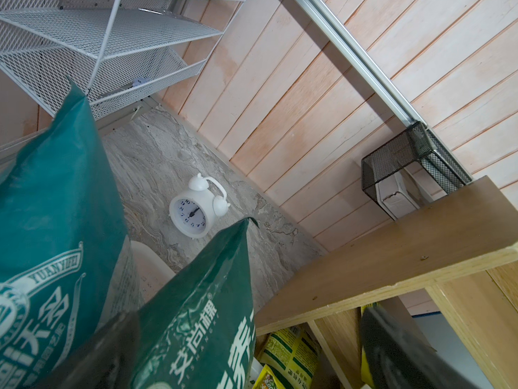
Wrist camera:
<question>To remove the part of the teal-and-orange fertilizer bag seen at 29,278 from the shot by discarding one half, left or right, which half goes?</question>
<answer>left</answer>
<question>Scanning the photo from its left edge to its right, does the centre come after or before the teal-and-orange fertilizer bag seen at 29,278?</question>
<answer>after</answer>
